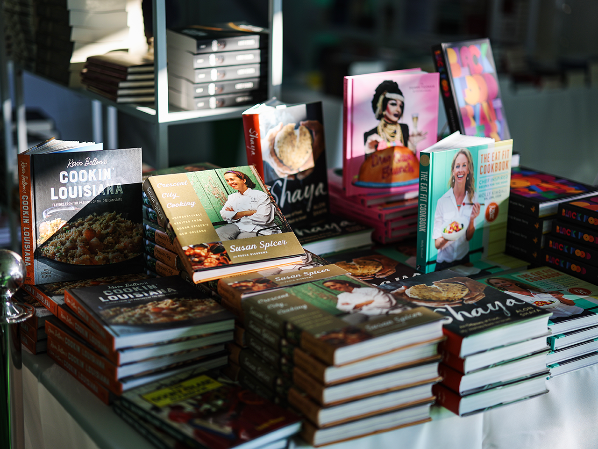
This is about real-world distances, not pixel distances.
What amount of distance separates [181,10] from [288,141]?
3317 mm

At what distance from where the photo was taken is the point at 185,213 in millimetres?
1236

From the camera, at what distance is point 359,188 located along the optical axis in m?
1.68

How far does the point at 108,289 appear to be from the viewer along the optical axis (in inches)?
44.9

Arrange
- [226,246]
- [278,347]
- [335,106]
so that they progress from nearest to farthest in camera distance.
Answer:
[278,347] < [226,246] < [335,106]

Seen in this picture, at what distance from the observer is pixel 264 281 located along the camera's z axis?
113 cm

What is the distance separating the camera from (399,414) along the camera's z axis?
976 millimetres

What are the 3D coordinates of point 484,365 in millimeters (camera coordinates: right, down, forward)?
(318, 243, 1035)

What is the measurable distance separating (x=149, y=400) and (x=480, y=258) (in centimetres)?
96

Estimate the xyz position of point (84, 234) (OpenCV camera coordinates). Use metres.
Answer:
(-0.47, 0.02, 1.31)

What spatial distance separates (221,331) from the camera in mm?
1050

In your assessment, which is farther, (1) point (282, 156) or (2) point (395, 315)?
(1) point (282, 156)

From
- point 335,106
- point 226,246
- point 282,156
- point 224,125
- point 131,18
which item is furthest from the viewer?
point 224,125

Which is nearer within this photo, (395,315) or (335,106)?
(395,315)

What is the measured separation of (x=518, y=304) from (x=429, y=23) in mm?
4693

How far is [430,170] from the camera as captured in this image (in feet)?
4.53

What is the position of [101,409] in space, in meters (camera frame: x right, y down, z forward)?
(-0.34, 0.32, 1.02)

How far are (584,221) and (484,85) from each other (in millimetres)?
560

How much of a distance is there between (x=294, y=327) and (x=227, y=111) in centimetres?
93

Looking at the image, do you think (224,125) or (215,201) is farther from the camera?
(224,125)

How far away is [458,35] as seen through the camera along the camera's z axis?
17.0 feet

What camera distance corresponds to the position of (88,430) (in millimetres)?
980

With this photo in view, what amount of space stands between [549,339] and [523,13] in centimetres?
425
